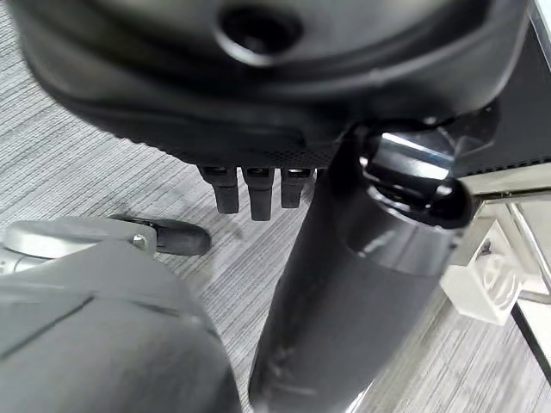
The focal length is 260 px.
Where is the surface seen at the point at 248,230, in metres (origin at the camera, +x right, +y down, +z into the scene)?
(-0.094, 0.032, 0.629)

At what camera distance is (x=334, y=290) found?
0.065 metres

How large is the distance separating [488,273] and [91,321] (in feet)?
3.124

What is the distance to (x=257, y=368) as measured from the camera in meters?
0.094

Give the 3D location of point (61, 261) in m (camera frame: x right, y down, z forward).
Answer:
(-0.157, 0.031, 0.183)

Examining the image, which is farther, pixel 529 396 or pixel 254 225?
pixel 529 396

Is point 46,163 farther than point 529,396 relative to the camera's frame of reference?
No

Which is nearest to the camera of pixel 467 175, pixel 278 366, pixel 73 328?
pixel 278 366

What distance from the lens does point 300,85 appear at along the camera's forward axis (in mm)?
48

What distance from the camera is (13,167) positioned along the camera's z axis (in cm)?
45.9

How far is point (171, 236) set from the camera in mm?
537

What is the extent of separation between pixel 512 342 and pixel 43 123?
5.355 ft

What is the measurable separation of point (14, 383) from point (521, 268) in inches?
43.08

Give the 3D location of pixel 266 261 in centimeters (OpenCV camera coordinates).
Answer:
(-5.2, 10.9, 64.8)

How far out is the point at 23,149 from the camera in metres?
0.466

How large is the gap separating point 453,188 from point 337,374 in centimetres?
5.6

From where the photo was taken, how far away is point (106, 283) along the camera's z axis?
0.168 metres

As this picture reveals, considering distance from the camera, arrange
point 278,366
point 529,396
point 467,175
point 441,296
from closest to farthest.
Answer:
point 278,366
point 467,175
point 441,296
point 529,396

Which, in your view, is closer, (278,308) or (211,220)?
(278,308)

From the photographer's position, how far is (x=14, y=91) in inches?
18.10

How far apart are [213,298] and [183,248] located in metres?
0.136

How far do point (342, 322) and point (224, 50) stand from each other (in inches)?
2.56

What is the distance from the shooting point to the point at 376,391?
77.4cm
